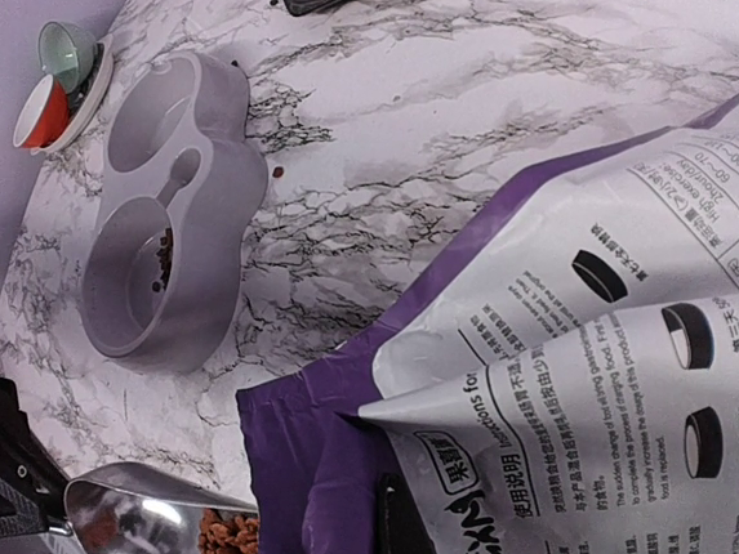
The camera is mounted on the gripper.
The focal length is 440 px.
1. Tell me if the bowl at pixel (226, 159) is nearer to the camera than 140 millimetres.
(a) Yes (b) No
b
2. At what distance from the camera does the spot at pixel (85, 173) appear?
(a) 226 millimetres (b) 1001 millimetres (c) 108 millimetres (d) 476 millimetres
d
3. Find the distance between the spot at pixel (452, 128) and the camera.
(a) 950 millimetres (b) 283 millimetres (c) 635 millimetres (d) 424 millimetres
b
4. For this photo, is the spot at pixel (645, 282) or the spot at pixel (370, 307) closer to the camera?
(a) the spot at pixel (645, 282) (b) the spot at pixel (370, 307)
a
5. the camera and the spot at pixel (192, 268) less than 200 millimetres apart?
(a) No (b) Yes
a
